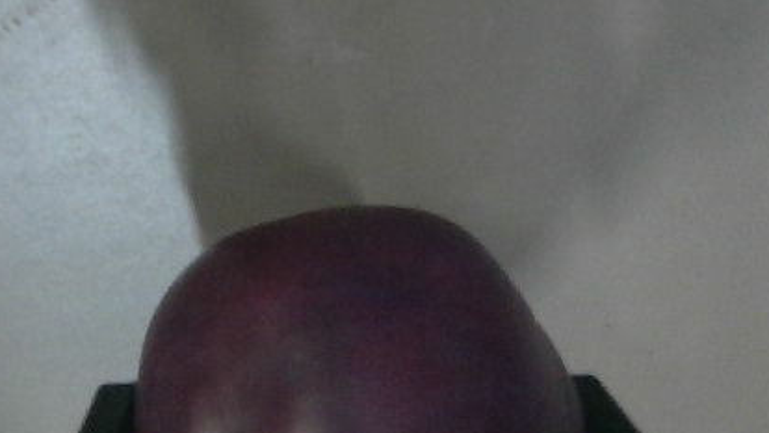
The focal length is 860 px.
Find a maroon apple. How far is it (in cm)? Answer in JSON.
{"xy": [353, 387], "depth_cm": 12.8}
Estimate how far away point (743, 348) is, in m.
0.195
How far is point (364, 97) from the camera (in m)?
0.160
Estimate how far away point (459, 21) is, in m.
0.153
